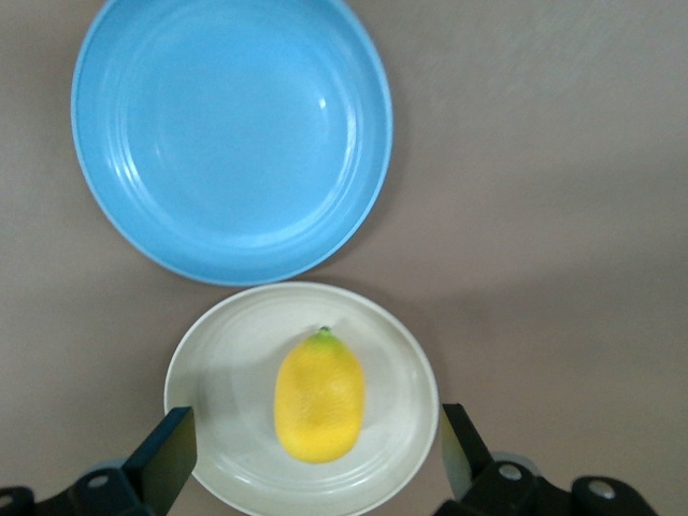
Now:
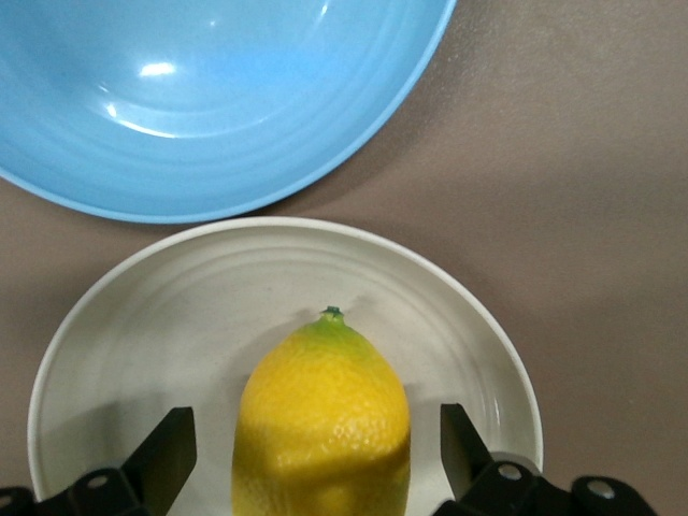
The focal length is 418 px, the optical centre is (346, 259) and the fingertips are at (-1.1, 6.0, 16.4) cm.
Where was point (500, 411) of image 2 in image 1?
[414, 376]
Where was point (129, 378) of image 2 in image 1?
[212, 363]
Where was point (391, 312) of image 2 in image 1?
[357, 326]
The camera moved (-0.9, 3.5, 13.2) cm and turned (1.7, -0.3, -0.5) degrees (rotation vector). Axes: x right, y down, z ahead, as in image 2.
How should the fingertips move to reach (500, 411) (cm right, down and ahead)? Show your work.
In image 1: (414, 376)
Lens distortion: small
With the camera's turn undone = (414, 376) rotated by (-1.7, 0.3, 0.5) degrees = (416, 390)
Disparity in x = 416 - 500 = -84 px
Pixels from centre = 416 - 346 = 70 px
Depth = (focal length * move right - pixels from centre * move ahead) / disparity = (418 * (-0.9) - 70 * 13.2) / (-84) = (-376.2 - 924) / (-84) = -1300.2 / (-84) = 15.5 cm
Right of the camera = (x - centre x) * depth / focal length = (500 - 346) * 15.5 / 418 = 5.7 cm
Down from the camera = (y - centre y) * depth / focal length = (411 - 259) * 15.5 / 418 = 5.6 cm
From the fingertips = (right, down, depth) - fingertips = (5.7, 5.6, 15.5) - (-1.1, 6.0, 16.4) = (6.8, -0.4, -0.9) cm
Between the fingers? no
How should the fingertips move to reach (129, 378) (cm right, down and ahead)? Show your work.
In image 1: (212, 363)
Lens distortion: small
With the camera's turn undone = (212, 363) rotated by (-1.7, 0.3, 0.5) degrees = (212, 375)
Disparity in x = 212 - 129 = 83 px
Pixels from centre = 212 - 346 = -134 px
Depth = (focal length * move right - pixels from centre * move ahead) / disparity = (418 * (-0.9) - (-134) * 13.2) / 83 = (-376.2 - (-1768.8)) / 83 = 1392.6 / 83 = 16.8 cm
Right of the camera = (x - centre x) * depth / focal length = (129 - 346) * 16.8 / 418 = -8.7 cm
Down from the camera = (y - centre y) * depth / focal length = (378 - 259) * 16.8 / 418 = 4.8 cm
From the fingertips = (right, down, depth) - fingertips = (-8.7, 4.8, 16.8) - (-1.1, 6.0, 16.4) = (-7.6, -1.2, 0.4) cm
Between the fingers? no
